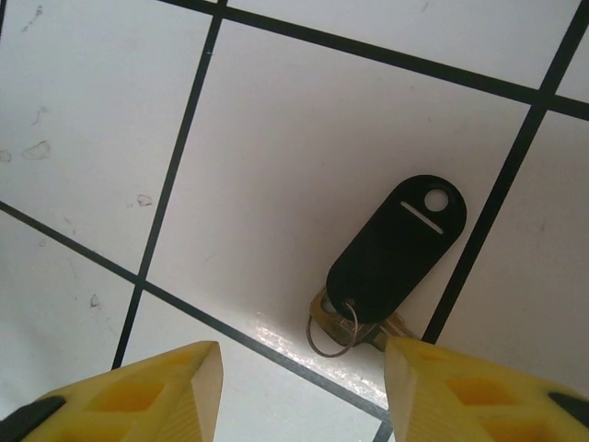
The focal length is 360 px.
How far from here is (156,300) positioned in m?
0.136

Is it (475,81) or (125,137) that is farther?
(125,137)

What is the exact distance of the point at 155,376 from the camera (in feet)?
0.236

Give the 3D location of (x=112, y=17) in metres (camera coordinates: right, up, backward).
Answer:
(-0.067, 0.076, -0.132)

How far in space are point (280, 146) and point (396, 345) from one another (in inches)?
2.67

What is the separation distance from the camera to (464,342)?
0.103 m

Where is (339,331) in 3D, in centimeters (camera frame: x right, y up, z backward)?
(1.4, -3.3, -11.3)

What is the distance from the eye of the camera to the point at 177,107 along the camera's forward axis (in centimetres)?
12.7

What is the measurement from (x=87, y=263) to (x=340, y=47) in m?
0.125

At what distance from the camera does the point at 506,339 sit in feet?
0.327

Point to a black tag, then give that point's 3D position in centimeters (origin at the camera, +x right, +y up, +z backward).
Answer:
(396, 249), at (2.9, -0.7, -10.4)

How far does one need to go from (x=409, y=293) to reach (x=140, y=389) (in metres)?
0.073

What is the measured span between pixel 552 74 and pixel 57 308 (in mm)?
192

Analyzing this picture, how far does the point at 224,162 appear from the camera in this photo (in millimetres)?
122

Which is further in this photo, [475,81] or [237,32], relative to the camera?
[237,32]

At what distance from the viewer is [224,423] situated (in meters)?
0.131

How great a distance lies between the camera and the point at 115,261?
0.463 feet

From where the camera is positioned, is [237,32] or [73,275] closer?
[237,32]
